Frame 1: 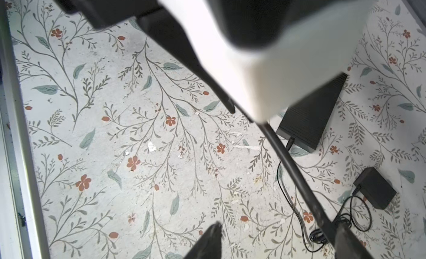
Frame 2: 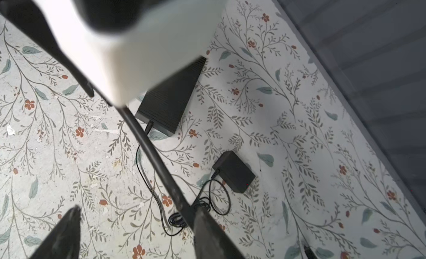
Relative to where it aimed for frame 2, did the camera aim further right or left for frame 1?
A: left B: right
A: left

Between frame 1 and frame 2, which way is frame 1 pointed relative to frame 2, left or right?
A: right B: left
B: left

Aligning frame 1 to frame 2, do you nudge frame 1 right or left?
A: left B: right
A: left

